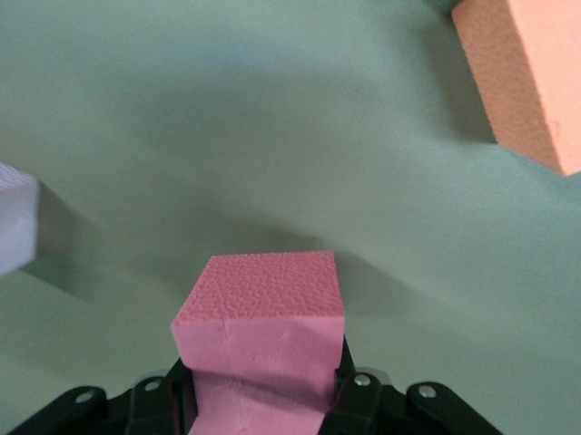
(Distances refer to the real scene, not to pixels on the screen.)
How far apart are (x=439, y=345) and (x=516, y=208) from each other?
86 millimetres

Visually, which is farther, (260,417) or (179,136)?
(179,136)

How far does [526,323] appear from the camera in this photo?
7.07 inches

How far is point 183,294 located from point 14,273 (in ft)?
0.44

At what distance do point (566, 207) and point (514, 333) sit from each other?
0.07m

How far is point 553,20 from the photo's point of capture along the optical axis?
88mm

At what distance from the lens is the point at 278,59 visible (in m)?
0.16

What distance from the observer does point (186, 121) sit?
179 mm

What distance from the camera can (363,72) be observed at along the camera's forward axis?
15.4 cm

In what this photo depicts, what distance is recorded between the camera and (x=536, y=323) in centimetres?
17.8

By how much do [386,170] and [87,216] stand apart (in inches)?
7.04

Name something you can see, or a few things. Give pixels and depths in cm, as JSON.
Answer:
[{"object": "loose orange block", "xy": [526, 72], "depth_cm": 9.6}, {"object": "pink block", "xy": [259, 313], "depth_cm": 11.8}]

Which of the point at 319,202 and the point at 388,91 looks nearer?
the point at 388,91

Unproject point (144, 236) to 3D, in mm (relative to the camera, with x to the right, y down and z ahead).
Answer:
(-89, 10, 211)

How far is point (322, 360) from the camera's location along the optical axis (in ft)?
0.39

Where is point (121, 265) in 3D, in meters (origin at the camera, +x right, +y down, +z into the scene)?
(-0.110, 0.030, 0.224)

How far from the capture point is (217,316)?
4.62 inches

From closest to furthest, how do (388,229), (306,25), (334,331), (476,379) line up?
(334,331), (306,25), (388,229), (476,379)
